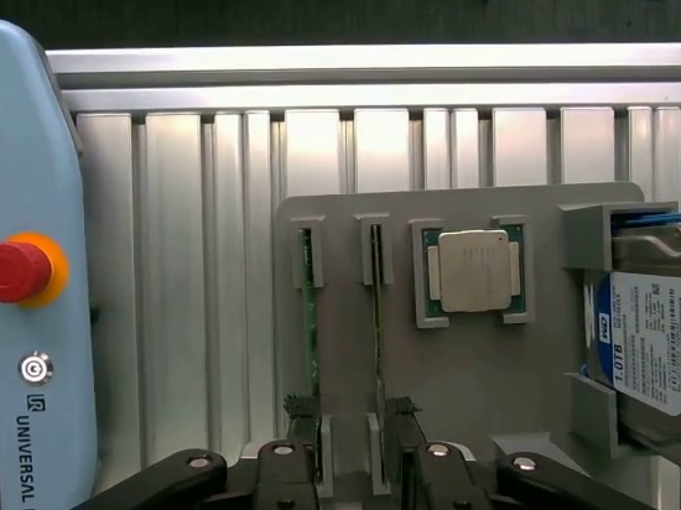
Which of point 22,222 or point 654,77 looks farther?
point 654,77

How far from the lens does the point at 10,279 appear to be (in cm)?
21.5

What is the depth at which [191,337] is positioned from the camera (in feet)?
0.900

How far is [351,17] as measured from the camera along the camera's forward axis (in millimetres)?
1126

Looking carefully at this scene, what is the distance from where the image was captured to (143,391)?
0.274 m

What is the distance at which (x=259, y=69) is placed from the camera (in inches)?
10.85

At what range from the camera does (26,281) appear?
0.216 metres

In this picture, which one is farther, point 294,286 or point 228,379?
point 228,379

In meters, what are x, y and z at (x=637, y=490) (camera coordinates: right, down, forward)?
(0.171, 0.136, 0.280)

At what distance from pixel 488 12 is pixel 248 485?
126.4 cm

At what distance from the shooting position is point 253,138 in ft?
0.904

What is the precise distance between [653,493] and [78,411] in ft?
1.066

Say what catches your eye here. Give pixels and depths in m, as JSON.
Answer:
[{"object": "hard drive", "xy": [665, 341], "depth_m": 0.207}, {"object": "slatted table", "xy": [183, 267], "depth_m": 0.274}, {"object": "grey holder tray", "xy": [481, 376], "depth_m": 0.275}]

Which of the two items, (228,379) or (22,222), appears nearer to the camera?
(22,222)

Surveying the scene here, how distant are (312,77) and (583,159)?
0.163 meters

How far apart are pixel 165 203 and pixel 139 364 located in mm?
93

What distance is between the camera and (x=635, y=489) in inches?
11.03

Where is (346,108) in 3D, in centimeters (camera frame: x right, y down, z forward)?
(0.3, -8.4, 27.9)
